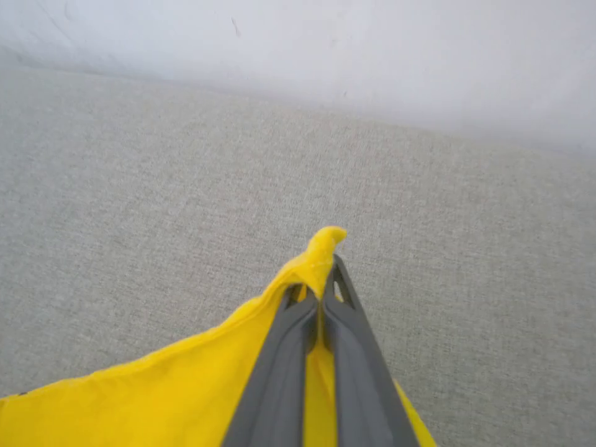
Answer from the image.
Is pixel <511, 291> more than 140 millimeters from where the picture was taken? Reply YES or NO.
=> YES
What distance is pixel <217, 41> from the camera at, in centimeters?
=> 34.4 centimeters
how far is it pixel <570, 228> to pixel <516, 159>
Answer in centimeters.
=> 6.7 centimeters
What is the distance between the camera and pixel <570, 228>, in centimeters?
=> 19.5 centimeters
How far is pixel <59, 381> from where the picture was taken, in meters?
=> 0.166 meters
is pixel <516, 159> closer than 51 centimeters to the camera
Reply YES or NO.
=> YES
